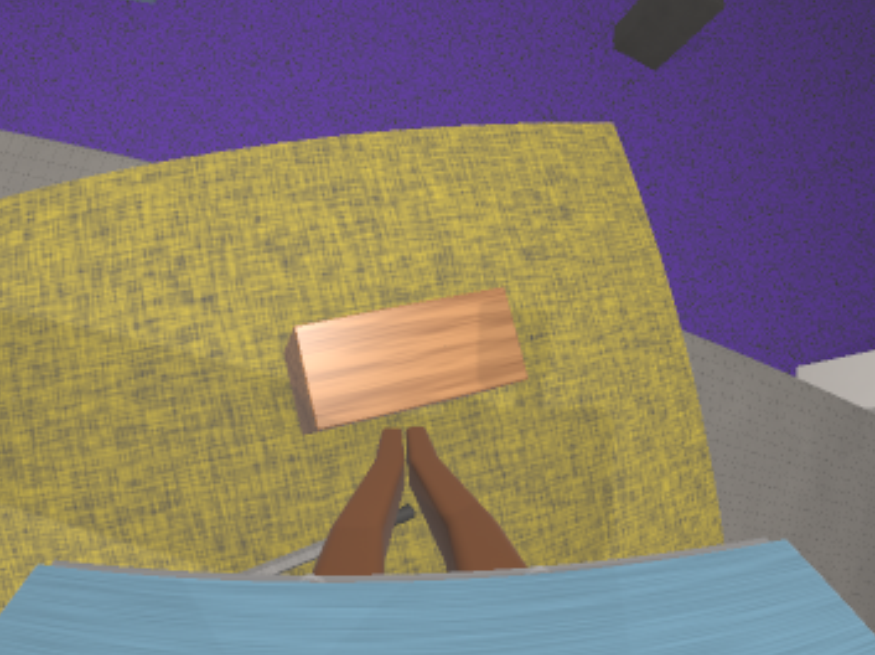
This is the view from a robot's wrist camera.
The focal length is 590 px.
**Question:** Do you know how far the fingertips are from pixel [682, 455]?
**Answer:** Roughly 27.4 centimetres.

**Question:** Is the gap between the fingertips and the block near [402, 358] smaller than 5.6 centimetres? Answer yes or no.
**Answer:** No.

